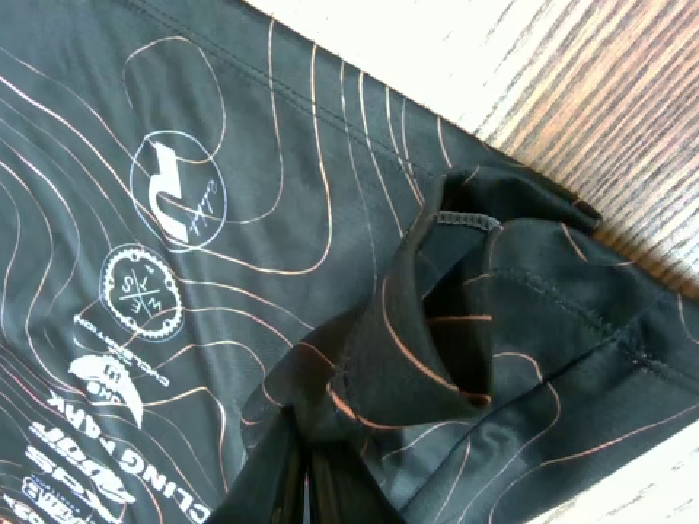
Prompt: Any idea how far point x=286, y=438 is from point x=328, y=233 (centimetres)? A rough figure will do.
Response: 9

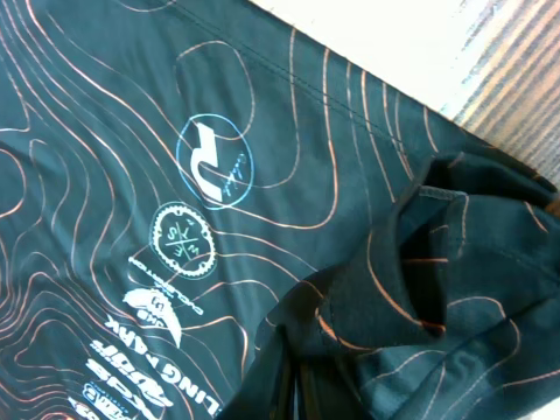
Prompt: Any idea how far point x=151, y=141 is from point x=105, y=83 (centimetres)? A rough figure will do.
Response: 4

